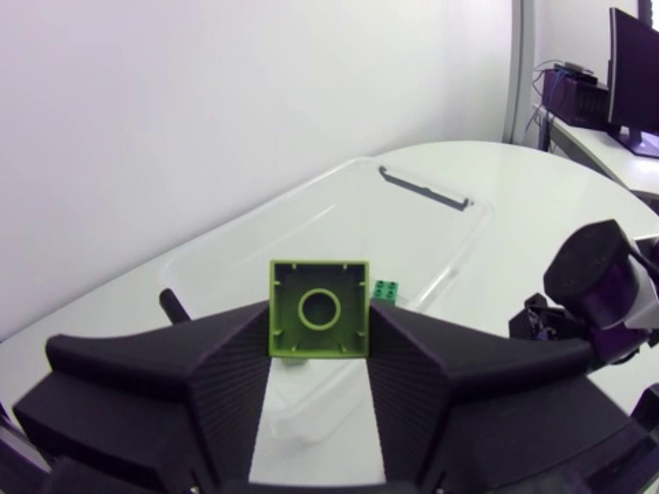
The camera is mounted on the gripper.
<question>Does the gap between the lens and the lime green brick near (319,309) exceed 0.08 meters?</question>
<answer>yes</answer>
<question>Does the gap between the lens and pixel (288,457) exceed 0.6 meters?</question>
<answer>no</answer>
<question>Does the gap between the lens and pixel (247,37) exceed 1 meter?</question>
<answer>no</answer>
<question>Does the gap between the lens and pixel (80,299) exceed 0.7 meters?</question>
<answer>no</answer>
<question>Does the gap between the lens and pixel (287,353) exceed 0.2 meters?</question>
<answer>no</answer>
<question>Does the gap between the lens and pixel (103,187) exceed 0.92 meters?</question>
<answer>no</answer>
